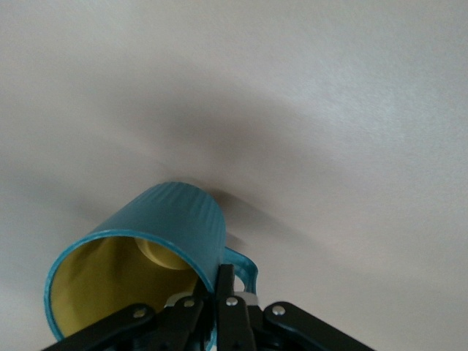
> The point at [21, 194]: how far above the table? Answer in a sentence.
It's 0.0 in up.
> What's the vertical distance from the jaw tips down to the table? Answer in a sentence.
I'd estimate 3.0 in.
